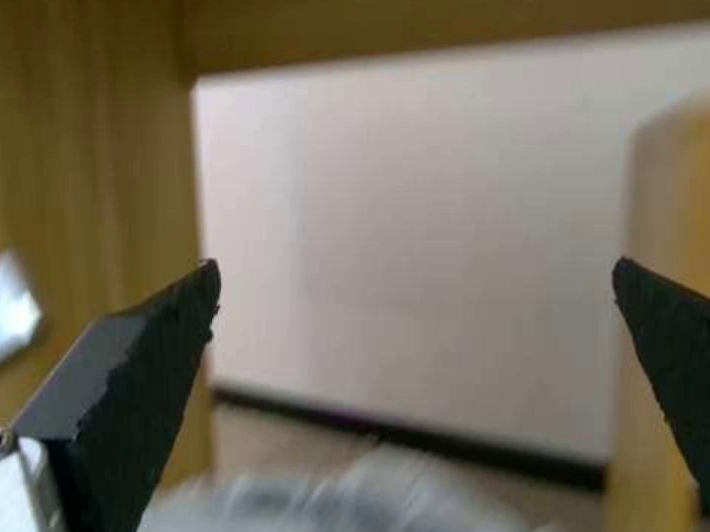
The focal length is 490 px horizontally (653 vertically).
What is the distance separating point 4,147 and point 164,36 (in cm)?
27.2

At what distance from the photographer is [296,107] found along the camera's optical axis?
41.51 inches

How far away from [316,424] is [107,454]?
3.550 ft

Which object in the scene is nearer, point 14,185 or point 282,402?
point 14,185

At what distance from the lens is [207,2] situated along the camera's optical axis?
29.93 inches

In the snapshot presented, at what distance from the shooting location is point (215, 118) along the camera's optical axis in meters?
1.16

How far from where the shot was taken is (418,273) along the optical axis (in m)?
0.99

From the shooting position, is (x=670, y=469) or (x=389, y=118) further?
(x=389, y=118)

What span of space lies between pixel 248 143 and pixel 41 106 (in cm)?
53.9

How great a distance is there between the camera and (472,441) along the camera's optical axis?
3.269 feet

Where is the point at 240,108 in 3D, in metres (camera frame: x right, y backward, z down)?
(-0.258, -1.121, -0.268)

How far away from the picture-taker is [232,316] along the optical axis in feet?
4.07

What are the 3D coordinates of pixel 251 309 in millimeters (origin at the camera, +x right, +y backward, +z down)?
(-253, -1207, 82)

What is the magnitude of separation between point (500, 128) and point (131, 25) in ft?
2.00

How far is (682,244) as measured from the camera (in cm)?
23.2

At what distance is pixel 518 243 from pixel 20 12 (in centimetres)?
78.3

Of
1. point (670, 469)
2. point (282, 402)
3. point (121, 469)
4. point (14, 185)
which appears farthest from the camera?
point (282, 402)

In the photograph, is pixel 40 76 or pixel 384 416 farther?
pixel 384 416

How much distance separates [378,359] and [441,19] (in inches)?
23.86

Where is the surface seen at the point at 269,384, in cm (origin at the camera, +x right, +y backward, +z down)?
(-21.3, -122.3, 22.4)

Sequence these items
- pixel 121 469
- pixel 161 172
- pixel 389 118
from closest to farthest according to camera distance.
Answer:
pixel 121 469 → pixel 161 172 → pixel 389 118

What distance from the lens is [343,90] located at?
99.8 centimetres

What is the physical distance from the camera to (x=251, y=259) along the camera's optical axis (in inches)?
46.43
